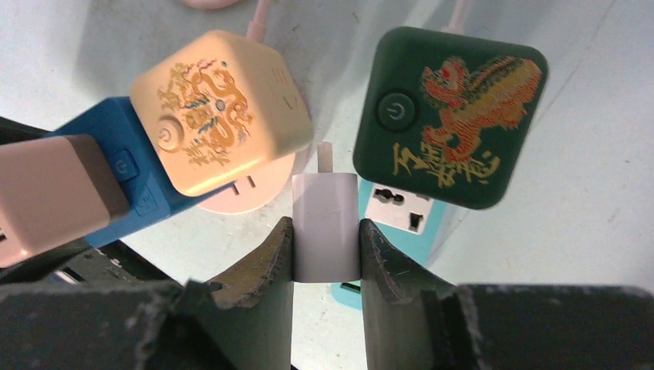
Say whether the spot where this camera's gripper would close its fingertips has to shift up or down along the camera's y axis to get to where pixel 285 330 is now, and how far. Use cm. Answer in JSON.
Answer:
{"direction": "down", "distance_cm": 2.4}

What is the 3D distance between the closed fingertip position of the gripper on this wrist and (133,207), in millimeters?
91

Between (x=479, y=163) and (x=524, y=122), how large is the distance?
0.060 feet

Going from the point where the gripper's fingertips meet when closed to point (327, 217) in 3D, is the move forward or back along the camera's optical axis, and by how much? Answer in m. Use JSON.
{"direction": "back", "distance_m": 0.024}

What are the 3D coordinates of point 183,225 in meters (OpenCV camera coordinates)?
(-0.114, 0.031, 0.259)

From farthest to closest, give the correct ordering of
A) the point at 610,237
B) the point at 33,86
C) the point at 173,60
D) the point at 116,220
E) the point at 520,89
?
1. the point at 33,86
2. the point at 610,237
3. the point at 116,220
4. the point at 173,60
5. the point at 520,89

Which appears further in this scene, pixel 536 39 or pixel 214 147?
pixel 536 39

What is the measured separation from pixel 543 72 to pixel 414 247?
0.374 feet

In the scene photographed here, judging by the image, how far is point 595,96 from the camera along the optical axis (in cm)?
17.6

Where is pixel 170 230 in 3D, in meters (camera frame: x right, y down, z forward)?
(-0.127, 0.036, 0.263)

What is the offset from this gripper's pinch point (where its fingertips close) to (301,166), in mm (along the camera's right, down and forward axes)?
(-18, -31, 74)

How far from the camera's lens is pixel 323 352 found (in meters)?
0.261

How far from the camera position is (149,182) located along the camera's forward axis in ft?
0.485

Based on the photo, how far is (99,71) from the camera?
0.240 meters

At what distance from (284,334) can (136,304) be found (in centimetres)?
6.7

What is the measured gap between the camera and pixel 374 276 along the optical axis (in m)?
0.084

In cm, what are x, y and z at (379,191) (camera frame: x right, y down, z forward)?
(2.8, 0.3, 18.7)

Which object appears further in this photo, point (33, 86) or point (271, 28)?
point (33, 86)

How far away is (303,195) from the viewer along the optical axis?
0.418 feet

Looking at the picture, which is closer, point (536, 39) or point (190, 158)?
point (190, 158)

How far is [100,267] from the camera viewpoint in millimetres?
288

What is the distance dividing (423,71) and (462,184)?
41mm

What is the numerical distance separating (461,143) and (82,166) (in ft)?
0.493

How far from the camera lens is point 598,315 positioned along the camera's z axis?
0.106 ft

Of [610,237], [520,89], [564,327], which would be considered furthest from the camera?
[610,237]

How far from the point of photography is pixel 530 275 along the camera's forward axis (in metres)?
0.209

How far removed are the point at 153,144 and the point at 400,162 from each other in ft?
0.347
